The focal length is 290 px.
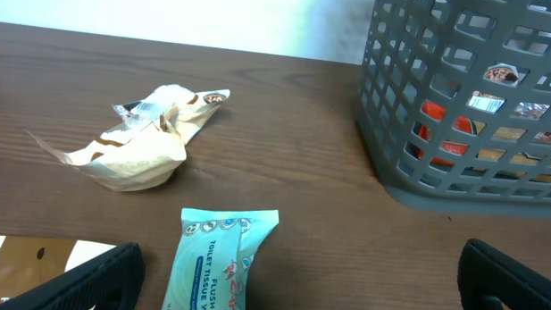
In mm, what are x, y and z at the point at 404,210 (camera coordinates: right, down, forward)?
(139, 60, 309)

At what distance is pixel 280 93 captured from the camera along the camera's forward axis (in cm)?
46.6

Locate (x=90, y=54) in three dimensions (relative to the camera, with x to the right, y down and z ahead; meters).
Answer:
(-0.309, -0.169, 0.486)

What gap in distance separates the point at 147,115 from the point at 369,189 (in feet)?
0.838

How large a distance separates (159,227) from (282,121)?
8.64 inches

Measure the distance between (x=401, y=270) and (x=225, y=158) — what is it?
213mm

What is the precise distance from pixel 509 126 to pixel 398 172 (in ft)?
0.325

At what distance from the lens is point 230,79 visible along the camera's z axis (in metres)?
0.482

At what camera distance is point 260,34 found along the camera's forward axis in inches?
22.05

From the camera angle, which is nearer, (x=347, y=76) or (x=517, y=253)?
(x=517, y=253)

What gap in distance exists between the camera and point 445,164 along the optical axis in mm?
260

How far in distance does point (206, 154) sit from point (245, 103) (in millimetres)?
125

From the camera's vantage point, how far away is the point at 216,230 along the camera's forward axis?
214 millimetres

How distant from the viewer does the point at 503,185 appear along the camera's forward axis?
27.0cm

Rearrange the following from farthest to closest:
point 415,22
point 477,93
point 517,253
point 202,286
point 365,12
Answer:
1. point 365,12
2. point 517,253
3. point 415,22
4. point 477,93
5. point 202,286

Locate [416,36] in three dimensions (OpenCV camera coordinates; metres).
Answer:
(0.119, -0.100, 0.242)

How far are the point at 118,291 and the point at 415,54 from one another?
10.27 inches

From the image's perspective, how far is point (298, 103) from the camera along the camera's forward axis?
1.480 ft

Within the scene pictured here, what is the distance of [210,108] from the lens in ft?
1.129

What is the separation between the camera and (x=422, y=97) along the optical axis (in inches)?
9.31

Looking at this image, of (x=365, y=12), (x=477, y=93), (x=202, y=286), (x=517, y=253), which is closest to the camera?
(x=202, y=286)

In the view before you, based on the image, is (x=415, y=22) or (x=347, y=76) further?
(x=347, y=76)

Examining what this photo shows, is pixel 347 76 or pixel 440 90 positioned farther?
pixel 347 76
